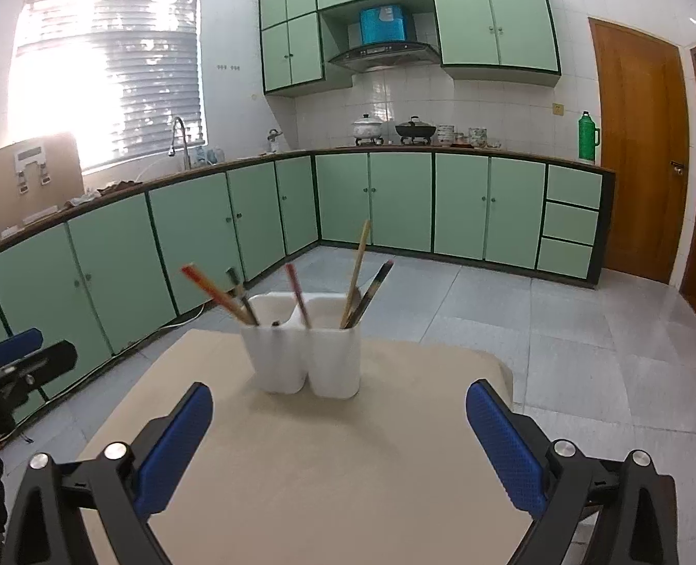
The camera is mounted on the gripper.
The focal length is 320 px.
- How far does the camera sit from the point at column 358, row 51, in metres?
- Approximately 1.818 m
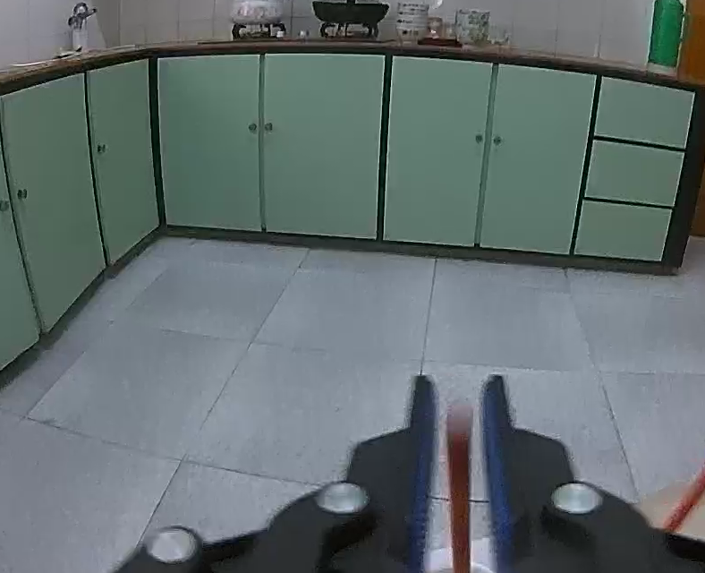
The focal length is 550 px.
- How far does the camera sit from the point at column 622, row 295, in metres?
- Approximately 1.771 m
